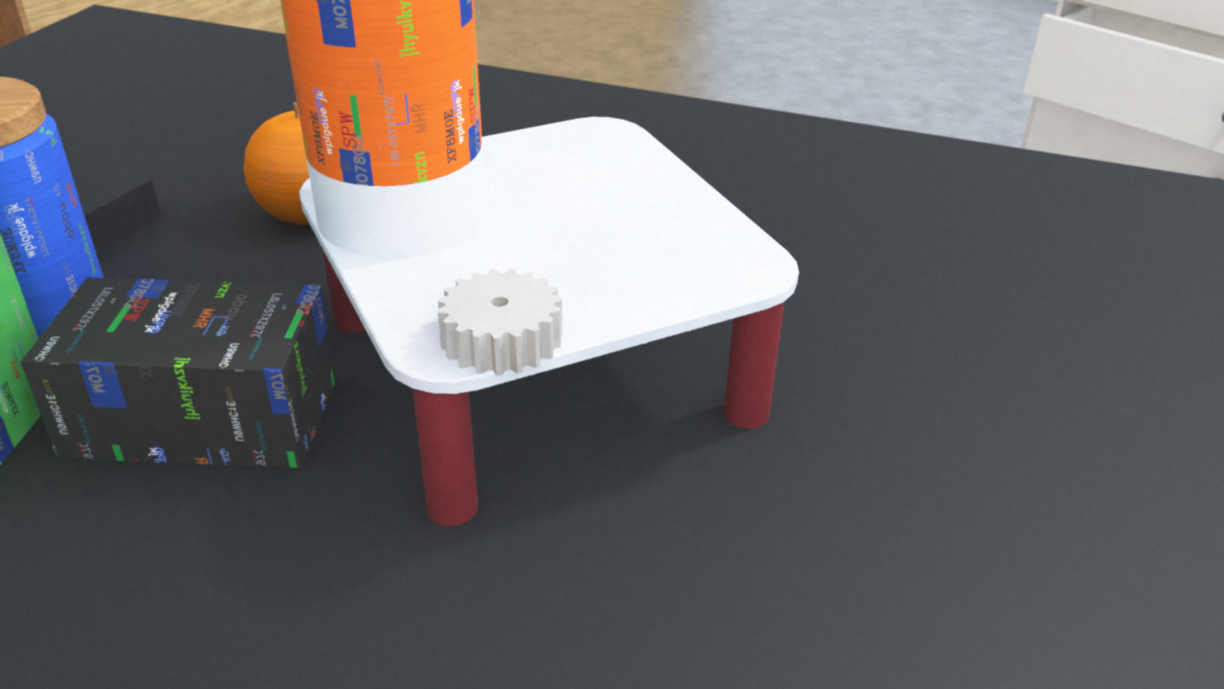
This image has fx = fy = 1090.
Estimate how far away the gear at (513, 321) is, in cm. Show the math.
Actual span: about 5.3 cm
Endpoints: (439, 323), (561, 320)
Span in the image = sqrt((561 - 439)^2 + (323 - 320)^2) = 122 px
Distance = focal length * actual span / span in the image = 1090 * 5.3 / 122 = 47.4 cm
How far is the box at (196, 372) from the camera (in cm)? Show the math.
Actual span: about 15.1 cm
Endpoints: (22, 366), (335, 377)
Span in the image = sqrt((335 - 22)^2 + (377 - 366)^2) = 313 px
Distance = focal length * actual span / span in the image = 1090 * 15.1 / 313 = 52.6 cm
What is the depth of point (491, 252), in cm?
54.8
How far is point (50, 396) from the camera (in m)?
0.531
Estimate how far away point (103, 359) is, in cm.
52.0
